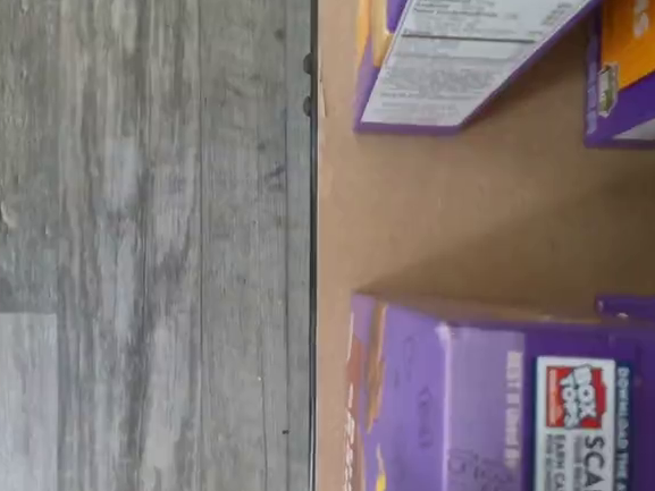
Distance (the point at (538, 15), the point at (129, 8)) (m)	0.273
camera-to-point at (221, 390) distance (m)	0.373
the point at (129, 8) depth value (m)	0.379
the point at (387, 416) ↔ the point at (567, 233) distance (m)	0.181
camera-to-point at (567, 233) distance (m)	0.310
direct distance the point at (124, 27)–the point at (221, 390) (m)	0.204
the point at (124, 27) distance to camera (m)	0.378
